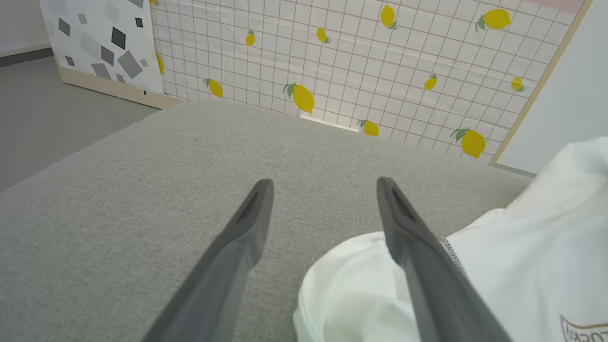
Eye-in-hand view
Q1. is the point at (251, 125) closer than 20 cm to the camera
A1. No

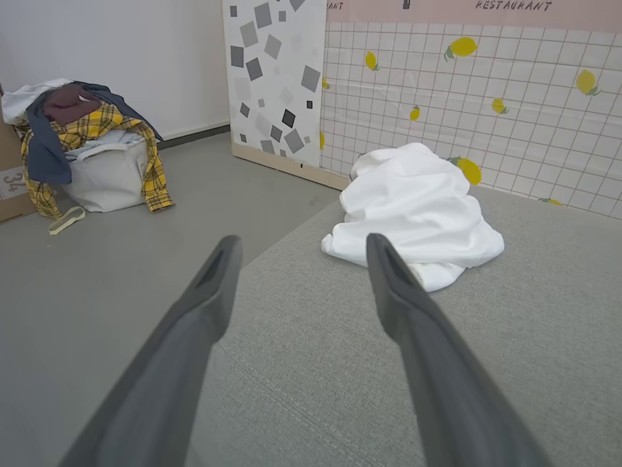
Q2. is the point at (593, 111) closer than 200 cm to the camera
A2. Yes

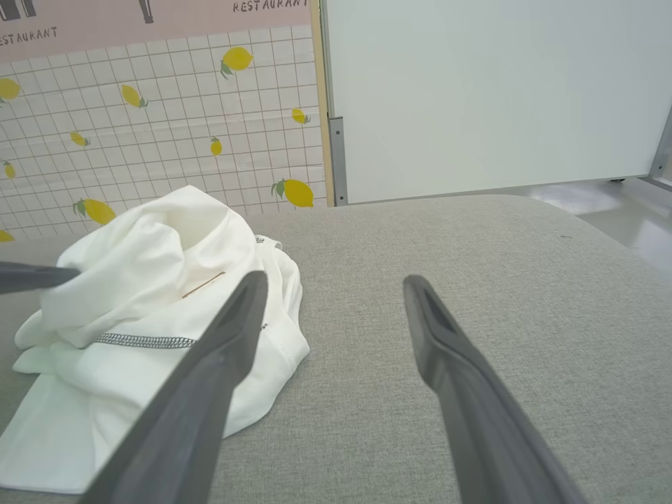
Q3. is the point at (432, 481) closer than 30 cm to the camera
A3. Yes

